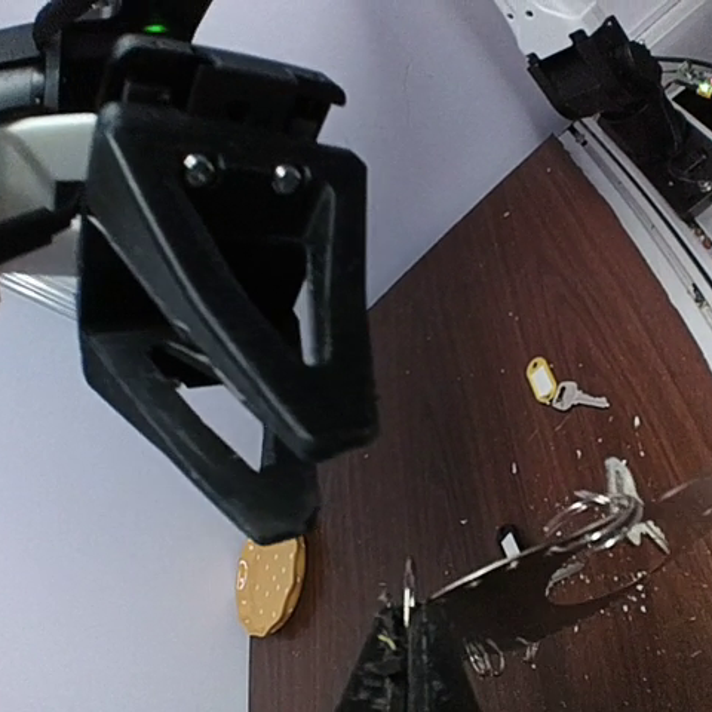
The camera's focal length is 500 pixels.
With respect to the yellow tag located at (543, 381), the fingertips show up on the left side of the frame.
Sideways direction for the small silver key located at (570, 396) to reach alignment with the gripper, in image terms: left.
